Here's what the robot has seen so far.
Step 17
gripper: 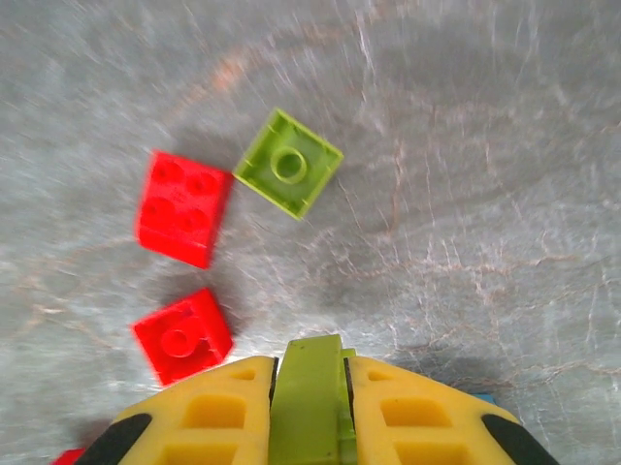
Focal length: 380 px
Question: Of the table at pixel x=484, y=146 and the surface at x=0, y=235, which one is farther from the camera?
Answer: The surface at x=0, y=235.

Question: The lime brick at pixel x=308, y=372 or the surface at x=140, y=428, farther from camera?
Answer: The lime brick at pixel x=308, y=372.

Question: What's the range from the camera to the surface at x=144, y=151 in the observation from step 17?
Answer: 17.7cm.

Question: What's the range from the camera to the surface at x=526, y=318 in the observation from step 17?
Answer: 17.1cm.

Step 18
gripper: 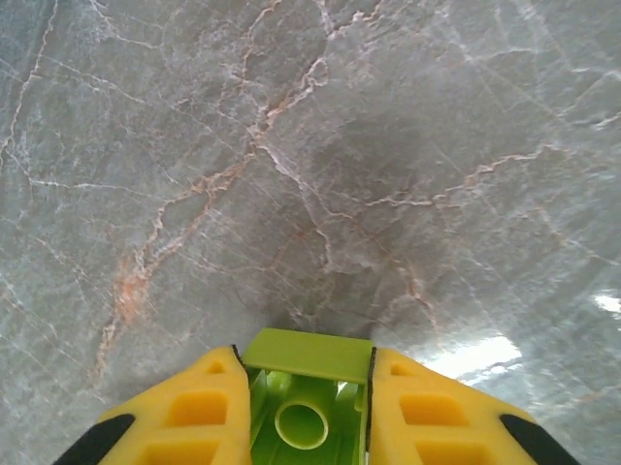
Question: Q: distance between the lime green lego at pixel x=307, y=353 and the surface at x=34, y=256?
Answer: 9.2cm.

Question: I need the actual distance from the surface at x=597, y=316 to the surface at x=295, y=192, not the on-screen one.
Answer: 8.8cm.

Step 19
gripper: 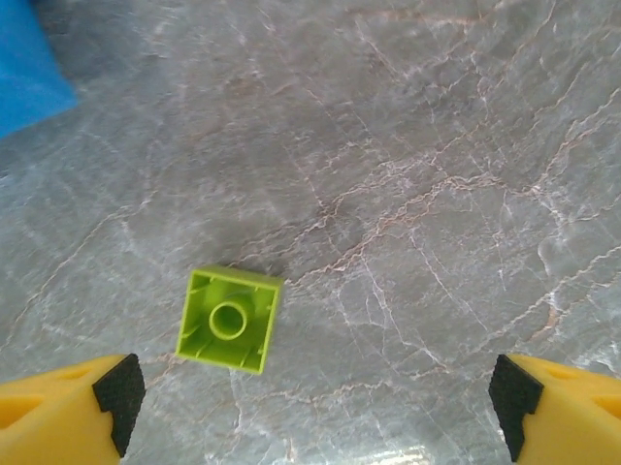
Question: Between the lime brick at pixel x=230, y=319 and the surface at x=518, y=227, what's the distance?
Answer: 12.0cm.

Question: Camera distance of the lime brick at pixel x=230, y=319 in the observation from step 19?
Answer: 14.5cm.

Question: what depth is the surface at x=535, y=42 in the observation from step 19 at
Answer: 15.2cm.

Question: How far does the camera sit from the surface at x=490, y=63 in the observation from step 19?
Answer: 15.3cm.

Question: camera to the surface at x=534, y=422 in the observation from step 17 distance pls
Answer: 17.7cm.

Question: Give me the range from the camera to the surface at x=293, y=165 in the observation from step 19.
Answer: 15.5cm.

